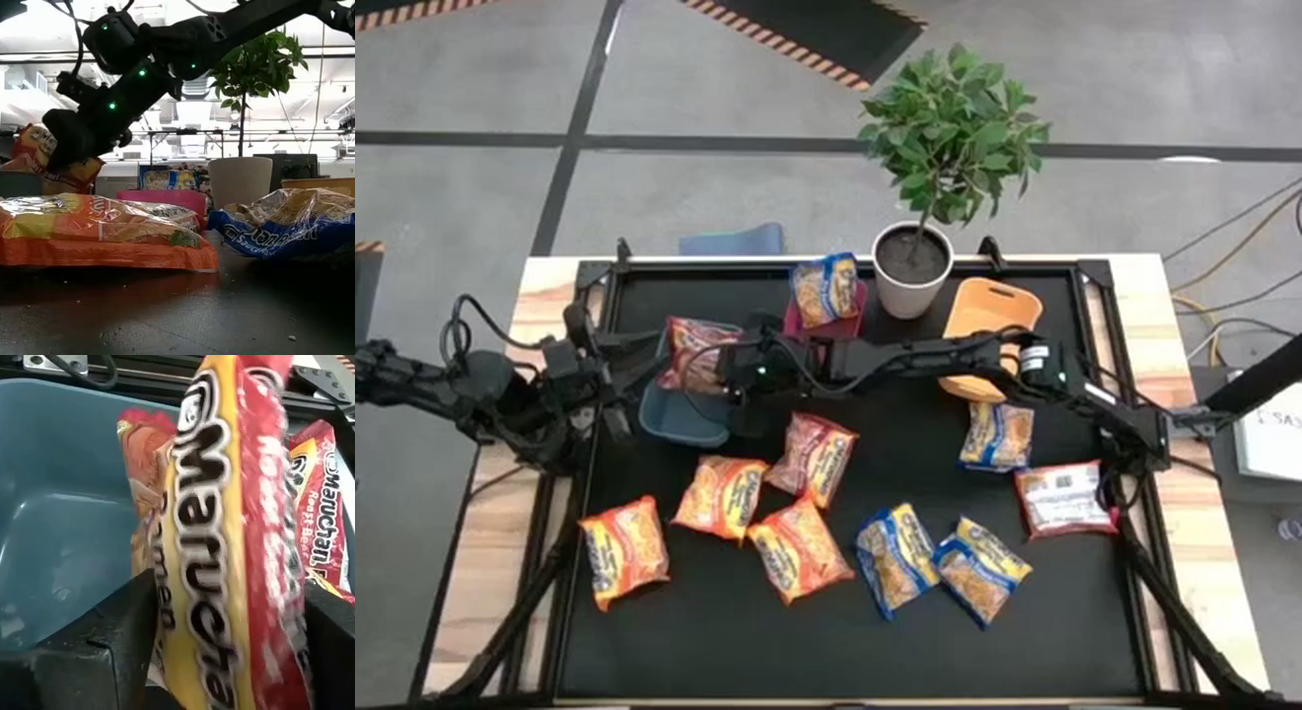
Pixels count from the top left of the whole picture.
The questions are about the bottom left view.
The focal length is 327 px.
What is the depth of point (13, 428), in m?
0.165
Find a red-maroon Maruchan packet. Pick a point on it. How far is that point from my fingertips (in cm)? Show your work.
Where the fingertips would meet: at (226, 587), depth ≈ 10.9 cm
Red-maroon Maruchan packet: at (239, 474), depth ≈ 7.0 cm
Ahead = object depth - fingertip depth = 7.0 - 10.9 = -3.9 cm
Right of the fingertips ≈ -0.1 cm
Down from the fingertips ≈ -3.1 cm
Straight-line distance = sqrt(ahead^2 + right^2 + down^2) = sqrt((-3.9)^2 + (-0.1)^2 + (-3.1)^2) = 5.0 cm
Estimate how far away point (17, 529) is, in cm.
18.4
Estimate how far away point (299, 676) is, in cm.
7.3
